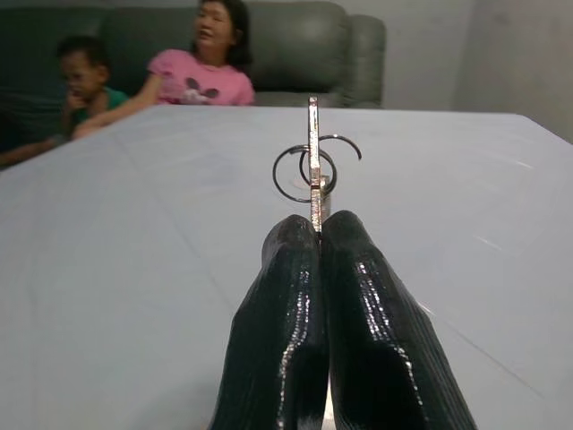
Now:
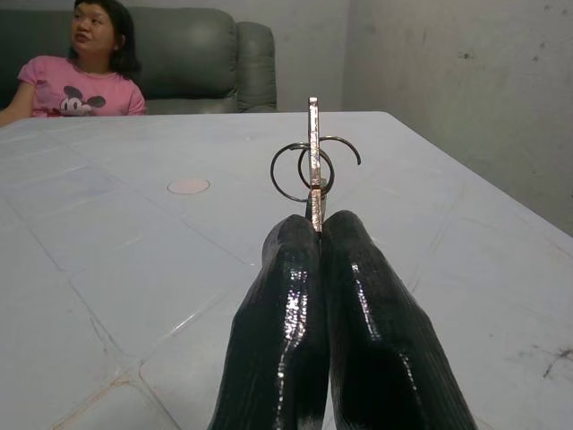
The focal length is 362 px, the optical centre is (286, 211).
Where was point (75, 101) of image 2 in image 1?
[193, 92]
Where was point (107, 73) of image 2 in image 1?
[223, 66]
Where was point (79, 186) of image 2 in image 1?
[207, 172]
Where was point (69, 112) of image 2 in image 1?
[188, 102]
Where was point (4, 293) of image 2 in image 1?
[151, 269]
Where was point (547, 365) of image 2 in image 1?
out of view
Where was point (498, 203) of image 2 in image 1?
out of view
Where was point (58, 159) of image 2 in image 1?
[186, 145]
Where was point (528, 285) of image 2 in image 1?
out of view
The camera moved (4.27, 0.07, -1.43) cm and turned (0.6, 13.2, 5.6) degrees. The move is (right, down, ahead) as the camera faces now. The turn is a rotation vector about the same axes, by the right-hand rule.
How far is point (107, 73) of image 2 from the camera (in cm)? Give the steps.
Same point in image 1: (223, 66)
Lens distortion: small
Corrected for the turn = (223, 66) rotated by (-0.6, -13.2, -5.6) degrees = (117, 71)
Parallax in x = 117 − 107 = 10 px
Pixels from centre = 117 − 286 = -169 px
Depth = (focal length × move right − pixels from centre × move ahead) ÷ parallax = (362 × 4.27 − (-169) × (-1.43)) ÷ 10 = (1545.74 − 241.67) ÷ 10 = 1304.07 ÷ 10 = 130.4 cm
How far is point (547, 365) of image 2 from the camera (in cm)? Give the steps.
Same point in image 1: out of view, so can't triangulate
Depth ≈ 19.4 cm
